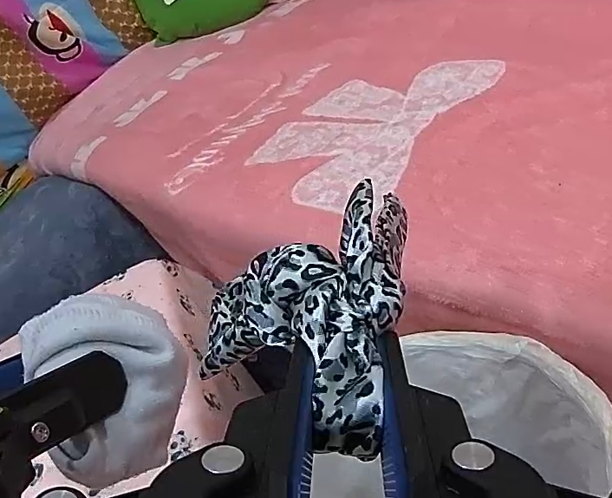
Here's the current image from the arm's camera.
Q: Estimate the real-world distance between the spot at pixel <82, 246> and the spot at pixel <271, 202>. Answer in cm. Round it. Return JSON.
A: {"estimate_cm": 50}
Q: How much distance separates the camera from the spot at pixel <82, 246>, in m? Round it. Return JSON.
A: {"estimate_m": 0.87}
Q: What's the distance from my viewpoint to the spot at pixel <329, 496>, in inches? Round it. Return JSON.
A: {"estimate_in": 15}
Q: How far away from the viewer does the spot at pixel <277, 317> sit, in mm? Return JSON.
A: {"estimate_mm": 129}
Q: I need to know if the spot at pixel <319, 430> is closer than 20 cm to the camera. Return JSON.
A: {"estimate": true}
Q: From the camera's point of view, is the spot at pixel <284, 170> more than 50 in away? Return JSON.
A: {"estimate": false}
